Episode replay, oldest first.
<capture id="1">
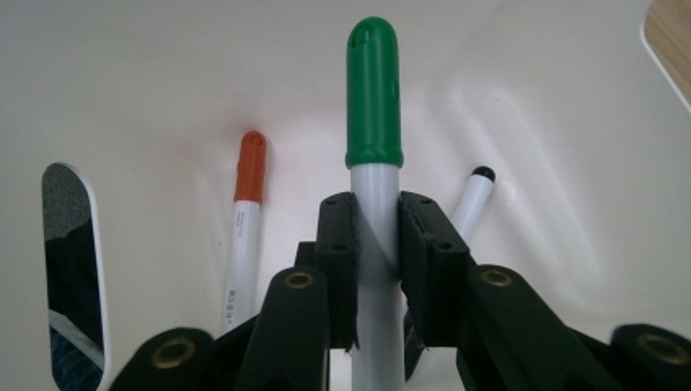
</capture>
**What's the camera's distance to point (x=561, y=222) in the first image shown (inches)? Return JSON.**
{"value_in": 8.4}

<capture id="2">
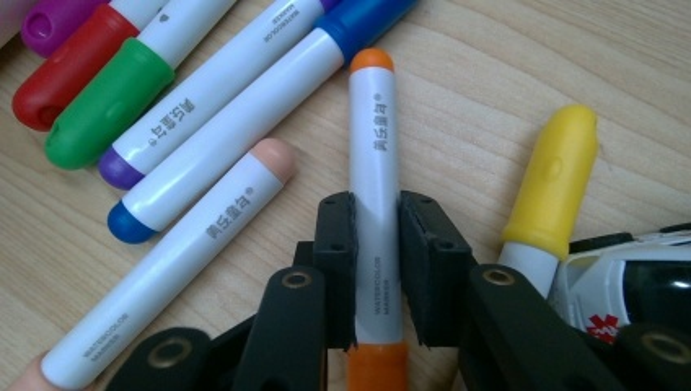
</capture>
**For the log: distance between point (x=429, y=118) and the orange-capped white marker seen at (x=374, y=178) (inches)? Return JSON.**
{"value_in": 1.8}

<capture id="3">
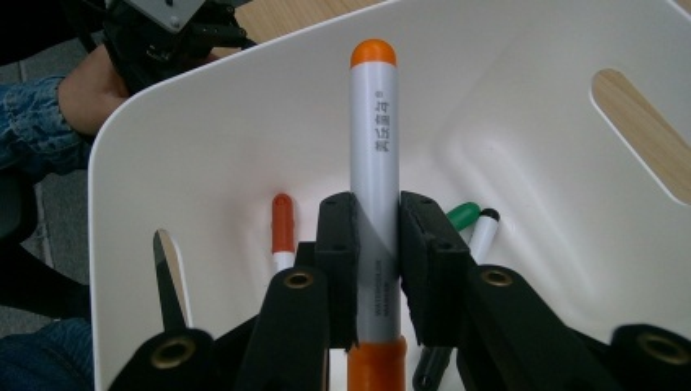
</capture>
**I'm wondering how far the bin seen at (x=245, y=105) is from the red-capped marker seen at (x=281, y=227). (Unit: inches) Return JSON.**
{"value_in": 4.1}

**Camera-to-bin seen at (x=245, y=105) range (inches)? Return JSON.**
{"value_in": 7.3}

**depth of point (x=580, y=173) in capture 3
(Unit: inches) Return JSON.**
{"value_in": 8.8}

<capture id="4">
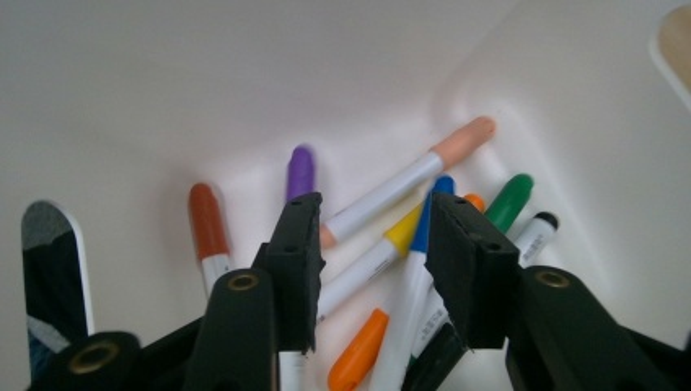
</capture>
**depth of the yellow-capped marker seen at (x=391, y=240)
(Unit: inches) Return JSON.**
{"value_in": 8.0}

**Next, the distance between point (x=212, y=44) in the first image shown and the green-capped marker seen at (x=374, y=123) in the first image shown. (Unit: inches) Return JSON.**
{"value_in": 4.0}

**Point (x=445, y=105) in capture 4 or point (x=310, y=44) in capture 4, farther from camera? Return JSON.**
{"value": "point (x=445, y=105) in capture 4"}

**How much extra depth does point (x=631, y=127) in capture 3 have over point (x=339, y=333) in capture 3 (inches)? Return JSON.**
{"value_in": 8.5}

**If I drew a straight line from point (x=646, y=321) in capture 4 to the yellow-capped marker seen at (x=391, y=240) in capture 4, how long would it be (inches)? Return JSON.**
{"value_in": 5.4}

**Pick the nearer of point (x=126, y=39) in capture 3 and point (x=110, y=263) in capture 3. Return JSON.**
{"value": "point (x=110, y=263) in capture 3"}

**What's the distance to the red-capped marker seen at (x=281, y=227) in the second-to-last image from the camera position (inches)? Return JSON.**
{"value_in": 10.3}

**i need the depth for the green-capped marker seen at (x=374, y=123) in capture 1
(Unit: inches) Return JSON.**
{"value_in": 3.8}

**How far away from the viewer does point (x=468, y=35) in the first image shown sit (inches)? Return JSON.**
{"value_in": 7.9}

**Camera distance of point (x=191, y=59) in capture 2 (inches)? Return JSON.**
{"value_in": 4.9}

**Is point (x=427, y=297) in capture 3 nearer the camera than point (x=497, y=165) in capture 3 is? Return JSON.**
{"value": true}

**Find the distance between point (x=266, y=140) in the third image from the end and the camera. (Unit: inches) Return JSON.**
{"value_in": 4.2}

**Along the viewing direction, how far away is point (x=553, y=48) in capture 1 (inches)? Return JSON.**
{"value_in": 7.5}

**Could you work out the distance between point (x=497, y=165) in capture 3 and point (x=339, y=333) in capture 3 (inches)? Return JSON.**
{"value_in": 9.4}

